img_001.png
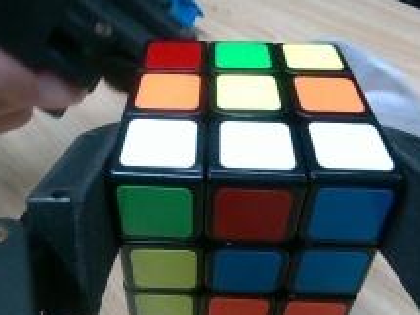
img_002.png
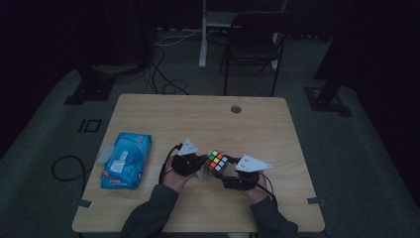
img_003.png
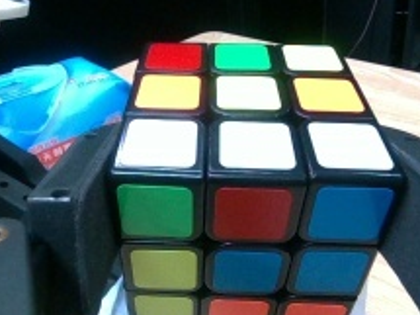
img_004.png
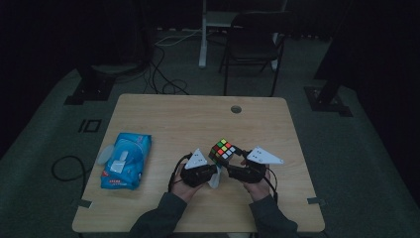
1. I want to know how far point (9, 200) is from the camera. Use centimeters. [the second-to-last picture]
around 13.7 cm
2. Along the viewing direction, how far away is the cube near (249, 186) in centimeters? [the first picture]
around 7.0 cm
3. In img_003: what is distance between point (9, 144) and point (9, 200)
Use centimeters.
around 2.5 cm
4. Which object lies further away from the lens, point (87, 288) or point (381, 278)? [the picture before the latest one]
point (381, 278)
